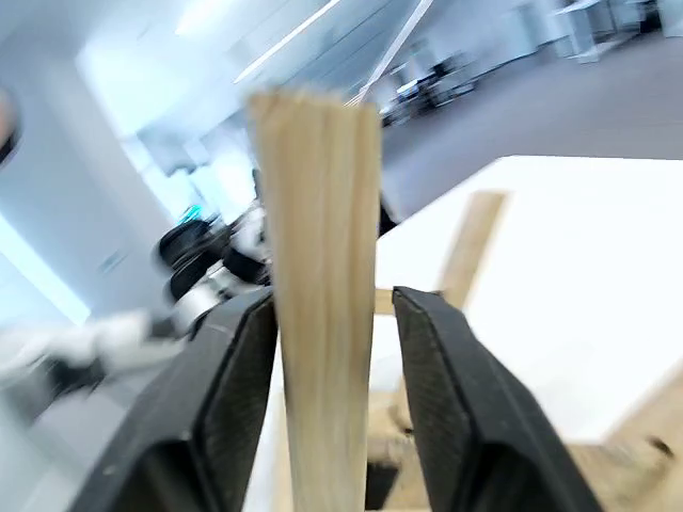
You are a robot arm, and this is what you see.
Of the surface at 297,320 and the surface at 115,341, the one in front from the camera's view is the surface at 297,320.
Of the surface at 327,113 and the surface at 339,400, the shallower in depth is the surface at 327,113.
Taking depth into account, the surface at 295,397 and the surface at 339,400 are 1.4 centimeters apart.
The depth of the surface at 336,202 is 8.0 centimeters.
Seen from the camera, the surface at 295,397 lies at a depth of 9.4 centimeters.
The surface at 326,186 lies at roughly 7.8 centimeters from the camera.
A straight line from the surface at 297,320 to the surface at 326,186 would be 3.5 centimeters long.
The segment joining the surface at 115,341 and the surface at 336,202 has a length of 37.2 centimeters.
